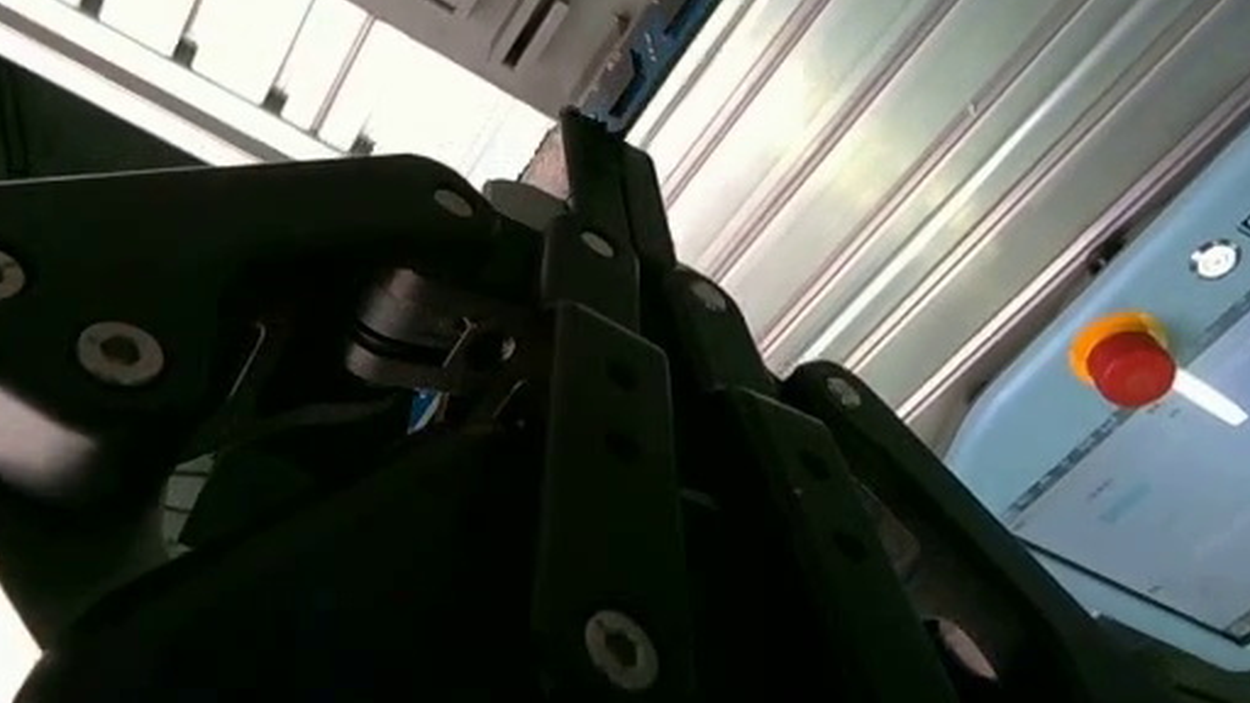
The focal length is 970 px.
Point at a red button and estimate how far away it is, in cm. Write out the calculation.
Position in the image: (1129, 362)
Edges: (1102, 340), (1160, 399)
Apparent size = √((1160 - 1102)² + (399 - 340)²) = 83 px
Physical size ≈ 3.1 cm
Depth = focal length × physical size / apparent size = 970 × 3.1 / 83 = 36.2 cm
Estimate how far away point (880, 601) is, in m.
0.080
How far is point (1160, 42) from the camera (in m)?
0.357
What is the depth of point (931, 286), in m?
0.418
